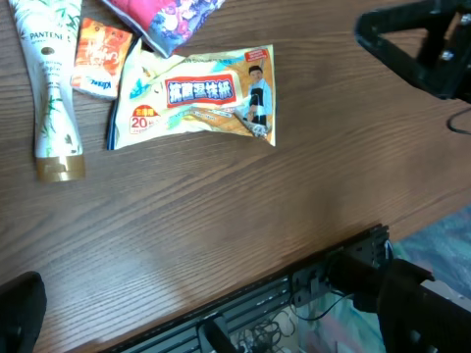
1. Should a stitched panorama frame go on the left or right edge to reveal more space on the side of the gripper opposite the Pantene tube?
right
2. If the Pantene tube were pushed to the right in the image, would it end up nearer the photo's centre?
yes
